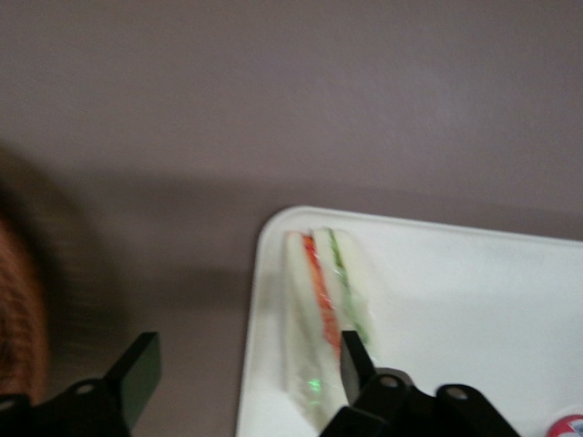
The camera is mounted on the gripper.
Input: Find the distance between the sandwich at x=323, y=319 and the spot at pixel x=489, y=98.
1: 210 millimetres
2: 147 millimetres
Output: 1
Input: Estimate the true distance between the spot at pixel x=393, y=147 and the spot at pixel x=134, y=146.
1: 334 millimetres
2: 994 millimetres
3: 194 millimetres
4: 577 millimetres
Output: 3
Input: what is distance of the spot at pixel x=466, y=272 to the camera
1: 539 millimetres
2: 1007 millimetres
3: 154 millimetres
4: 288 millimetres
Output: 4
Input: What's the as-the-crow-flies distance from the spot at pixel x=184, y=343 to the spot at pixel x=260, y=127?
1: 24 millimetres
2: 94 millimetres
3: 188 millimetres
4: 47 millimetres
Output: 3
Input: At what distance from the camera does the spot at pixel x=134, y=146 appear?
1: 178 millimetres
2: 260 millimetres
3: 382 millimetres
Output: 2
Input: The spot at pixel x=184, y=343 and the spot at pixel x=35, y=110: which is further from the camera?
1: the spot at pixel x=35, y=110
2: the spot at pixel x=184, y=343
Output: 2
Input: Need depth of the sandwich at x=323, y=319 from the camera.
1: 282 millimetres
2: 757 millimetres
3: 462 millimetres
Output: 1
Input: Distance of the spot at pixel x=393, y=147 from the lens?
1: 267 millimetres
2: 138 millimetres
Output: 1
